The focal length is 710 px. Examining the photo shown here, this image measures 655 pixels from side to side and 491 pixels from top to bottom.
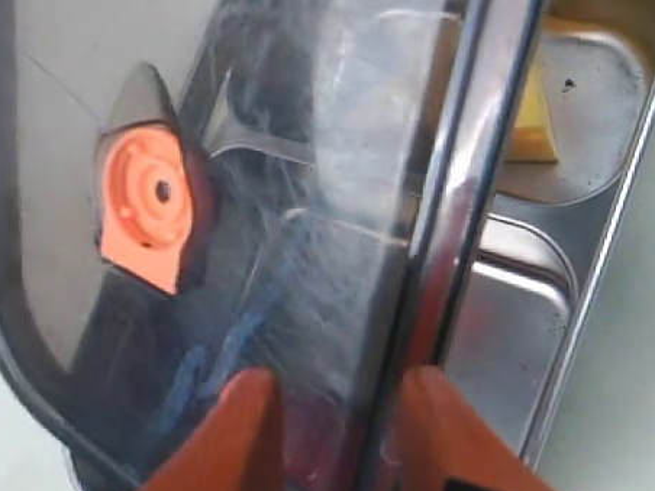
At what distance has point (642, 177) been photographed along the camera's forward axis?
232 mm

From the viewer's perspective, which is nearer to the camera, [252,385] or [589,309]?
[252,385]

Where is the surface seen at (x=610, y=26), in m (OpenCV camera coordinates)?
(0.097, -0.075, 0.243)

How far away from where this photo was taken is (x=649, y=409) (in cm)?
21.6

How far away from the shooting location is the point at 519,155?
245mm

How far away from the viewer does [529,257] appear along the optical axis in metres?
0.24

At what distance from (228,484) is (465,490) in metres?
0.03

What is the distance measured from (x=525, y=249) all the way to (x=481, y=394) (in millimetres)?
51

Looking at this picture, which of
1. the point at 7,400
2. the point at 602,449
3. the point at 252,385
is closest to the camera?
the point at 252,385

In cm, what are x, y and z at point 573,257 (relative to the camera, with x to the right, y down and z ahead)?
(8.0, 0.4, 23.2)

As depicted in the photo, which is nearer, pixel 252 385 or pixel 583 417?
pixel 252 385

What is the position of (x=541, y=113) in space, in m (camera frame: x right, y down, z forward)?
(0.069, -0.043, 0.232)

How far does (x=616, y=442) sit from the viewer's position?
21.8 centimetres

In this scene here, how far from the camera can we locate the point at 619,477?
21.6 cm

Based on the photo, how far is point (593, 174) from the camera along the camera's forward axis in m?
0.24

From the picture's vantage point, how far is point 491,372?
238 millimetres

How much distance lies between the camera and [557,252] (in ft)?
0.77

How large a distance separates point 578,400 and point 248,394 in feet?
0.50

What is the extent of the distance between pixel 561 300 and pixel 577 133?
0.188 feet

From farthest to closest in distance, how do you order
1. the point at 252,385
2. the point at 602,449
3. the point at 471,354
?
1. the point at 471,354
2. the point at 602,449
3. the point at 252,385

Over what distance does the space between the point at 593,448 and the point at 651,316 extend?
0.145 ft

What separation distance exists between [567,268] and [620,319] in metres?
0.02
